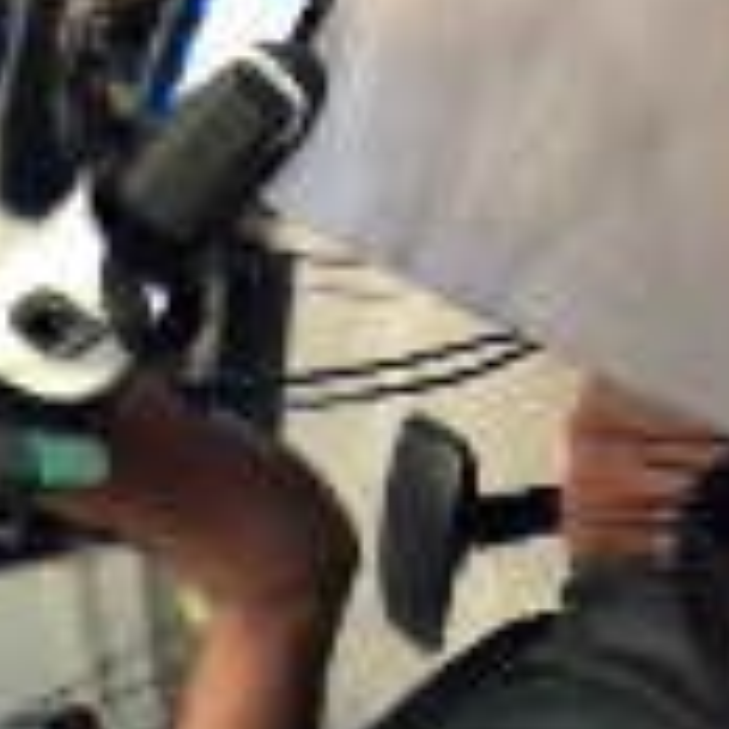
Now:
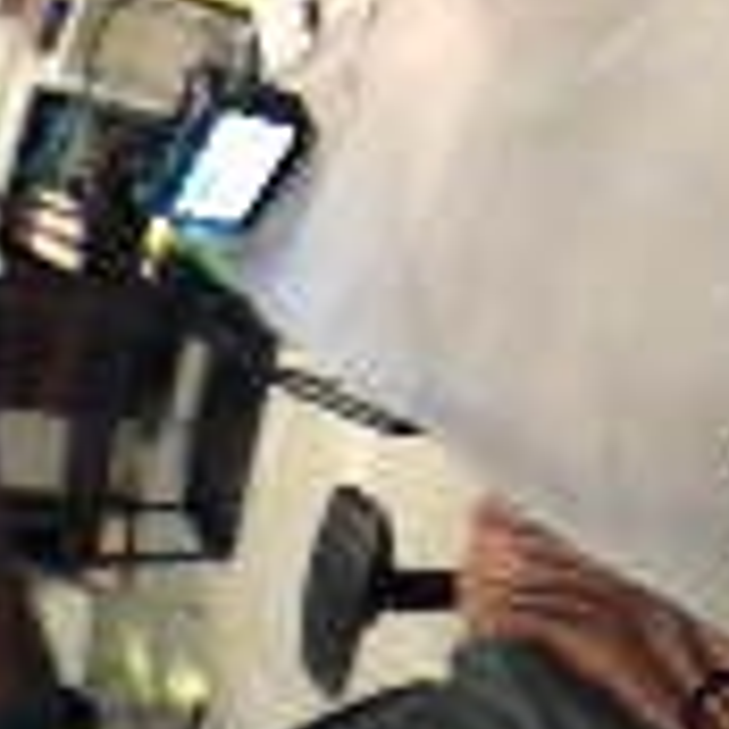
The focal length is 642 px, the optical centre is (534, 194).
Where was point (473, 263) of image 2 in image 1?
[591, 107]
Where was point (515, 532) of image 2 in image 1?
[631, 440]
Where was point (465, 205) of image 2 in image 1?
[565, 34]
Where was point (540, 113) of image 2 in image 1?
out of view
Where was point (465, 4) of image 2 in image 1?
out of view
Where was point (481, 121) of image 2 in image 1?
out of view
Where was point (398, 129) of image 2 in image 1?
out of view
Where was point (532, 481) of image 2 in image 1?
out of view
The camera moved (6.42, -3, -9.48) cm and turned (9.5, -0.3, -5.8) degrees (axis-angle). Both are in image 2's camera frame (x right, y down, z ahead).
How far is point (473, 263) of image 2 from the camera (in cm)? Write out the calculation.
In image 1: (591, 107)
Lens distortion: small
Without the rotation = (591, 107) rotated by (-9.5, 0.3, 5.8) degrees = (597, 220)
Shift in x = 597 - 473 = 124 px
Pixels from centre = 597 - 534 = 63 px
Depth = (focal length * move right - pixels from centre * move ahead) / shift = (642 * 6.42 - 63 * (-9.48)) / 124 = (4121.64 - (-597.24)) / 124 = 4718.88 / 124 = 38.1 cm
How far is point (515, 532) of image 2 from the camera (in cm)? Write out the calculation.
In image 1: (631, 440)
Lens distortion: too large to triangulate
Estimated depth: about 48.5 cm
